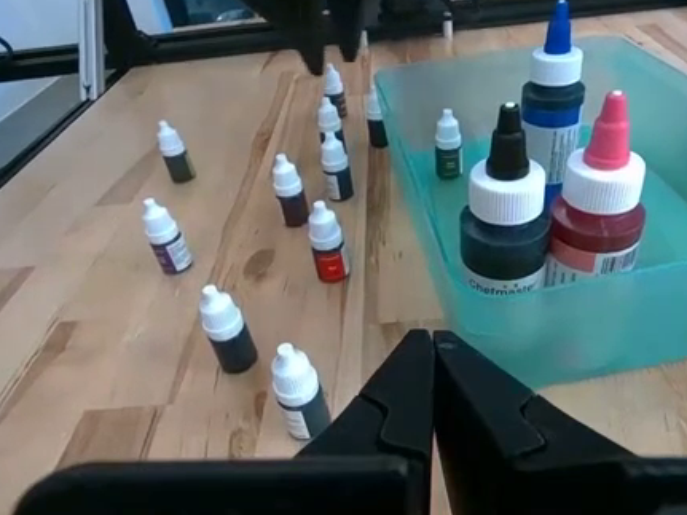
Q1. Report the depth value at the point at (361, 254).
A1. ~12 inches

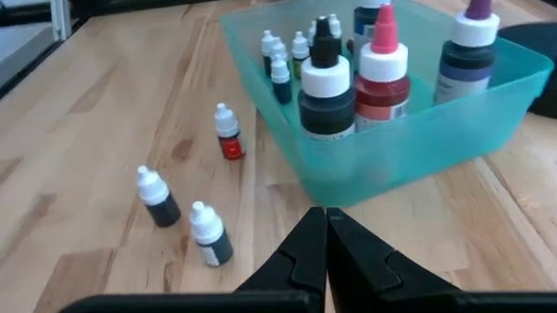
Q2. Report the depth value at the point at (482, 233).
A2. ~8 inches

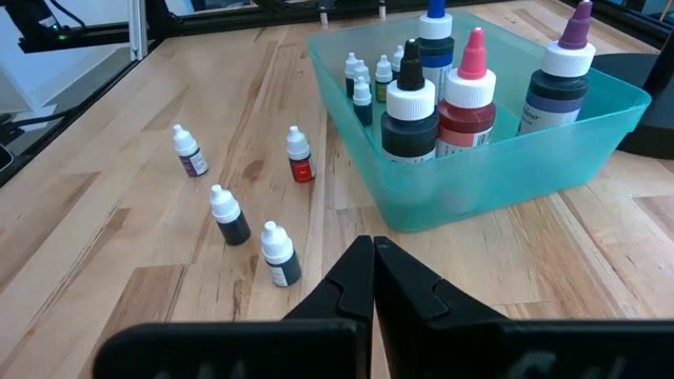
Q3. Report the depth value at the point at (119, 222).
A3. ~11 inches

